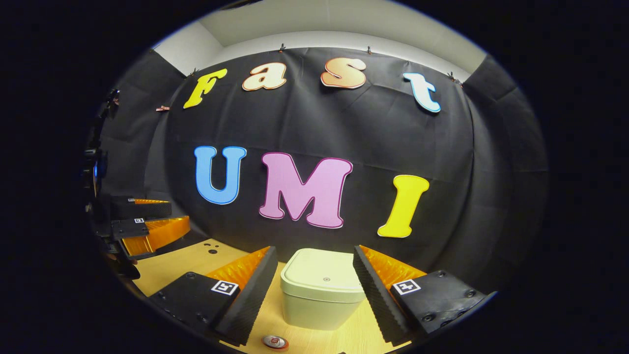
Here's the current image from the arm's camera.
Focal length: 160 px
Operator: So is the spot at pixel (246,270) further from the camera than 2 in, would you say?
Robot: yep
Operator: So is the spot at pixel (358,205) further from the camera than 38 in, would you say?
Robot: nope
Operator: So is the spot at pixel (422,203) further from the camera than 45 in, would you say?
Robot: nope
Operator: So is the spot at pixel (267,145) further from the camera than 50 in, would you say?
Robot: nope
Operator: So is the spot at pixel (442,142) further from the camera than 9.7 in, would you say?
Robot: yep
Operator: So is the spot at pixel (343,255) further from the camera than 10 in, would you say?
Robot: yep
